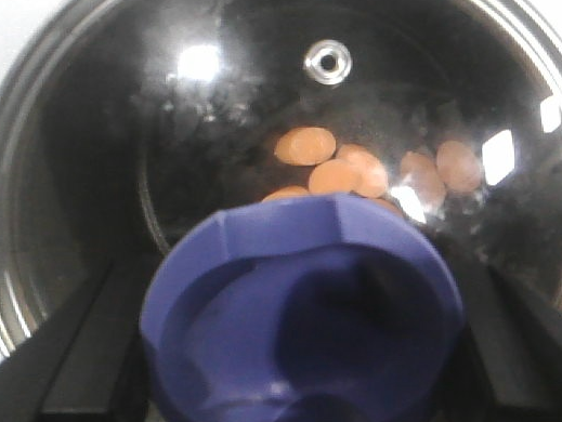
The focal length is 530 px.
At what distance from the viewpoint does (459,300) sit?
8.9 cm

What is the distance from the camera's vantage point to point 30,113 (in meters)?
0.15

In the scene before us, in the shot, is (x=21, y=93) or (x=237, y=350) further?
(x=21, y=93)

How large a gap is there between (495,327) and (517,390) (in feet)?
0.04

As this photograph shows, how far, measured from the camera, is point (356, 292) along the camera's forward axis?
0.305 ft

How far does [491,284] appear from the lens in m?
0.10

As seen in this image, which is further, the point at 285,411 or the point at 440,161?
the point at 440,161

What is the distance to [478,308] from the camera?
0.310ft

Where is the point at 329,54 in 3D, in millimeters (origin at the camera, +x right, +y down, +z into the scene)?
(21, -68, 226)

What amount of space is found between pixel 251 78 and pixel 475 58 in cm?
10.1

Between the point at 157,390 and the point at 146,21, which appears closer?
the point at 157,390

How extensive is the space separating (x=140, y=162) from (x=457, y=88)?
0.465 ft

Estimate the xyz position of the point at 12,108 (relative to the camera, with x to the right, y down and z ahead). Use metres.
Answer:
(-0.076, -0.029, 0.152)

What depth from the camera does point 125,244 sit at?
9.16 inches

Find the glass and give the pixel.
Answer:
(223, 70)

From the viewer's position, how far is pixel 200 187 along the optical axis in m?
0.25

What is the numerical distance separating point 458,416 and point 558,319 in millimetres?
23

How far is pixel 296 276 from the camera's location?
0.296 ft
